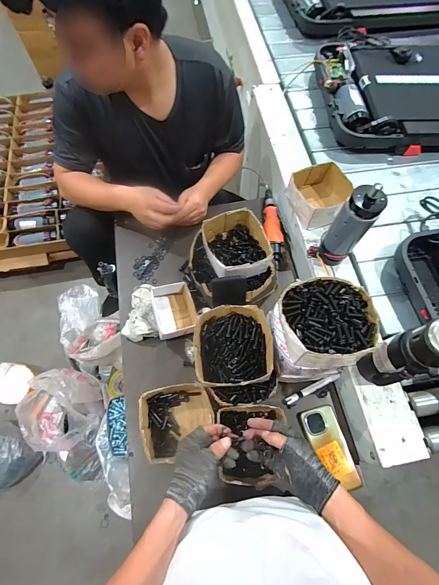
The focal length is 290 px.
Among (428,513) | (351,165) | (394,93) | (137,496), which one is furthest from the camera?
(394,93)

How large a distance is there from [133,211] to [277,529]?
0.724 metres

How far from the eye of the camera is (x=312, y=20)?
1113mm

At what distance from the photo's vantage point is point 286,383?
2.247 ft

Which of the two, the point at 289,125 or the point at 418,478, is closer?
the point at 289,125

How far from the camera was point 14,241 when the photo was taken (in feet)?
4.501

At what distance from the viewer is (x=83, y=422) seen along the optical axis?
1.029 m

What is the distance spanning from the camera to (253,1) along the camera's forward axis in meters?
1.260

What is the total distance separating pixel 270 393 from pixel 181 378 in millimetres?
210

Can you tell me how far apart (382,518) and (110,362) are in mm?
1226

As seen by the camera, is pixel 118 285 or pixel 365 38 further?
pixel 365 38

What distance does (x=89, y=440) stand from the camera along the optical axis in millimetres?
1116

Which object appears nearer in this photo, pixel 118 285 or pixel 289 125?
pixel 118 285

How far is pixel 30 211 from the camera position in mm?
1426

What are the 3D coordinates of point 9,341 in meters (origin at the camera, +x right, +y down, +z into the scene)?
(-1.007, 0.235, 1.400)

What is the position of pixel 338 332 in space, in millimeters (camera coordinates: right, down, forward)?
(193, 66, 476)

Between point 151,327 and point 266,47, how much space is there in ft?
3.792

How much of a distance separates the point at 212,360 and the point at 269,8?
1.476 meters

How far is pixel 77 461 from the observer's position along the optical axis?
1.106 metres

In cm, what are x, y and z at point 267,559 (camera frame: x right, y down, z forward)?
(5.4, 29.9, 32.7)

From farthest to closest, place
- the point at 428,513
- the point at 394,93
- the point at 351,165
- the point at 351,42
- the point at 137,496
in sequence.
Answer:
1. the point at 394,93
2. the point at 428,513
3. the point at 351,42
4. the point at 351,165
5. the point at 137,496

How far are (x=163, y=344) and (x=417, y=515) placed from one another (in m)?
1.281

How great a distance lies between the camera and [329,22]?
1093mm
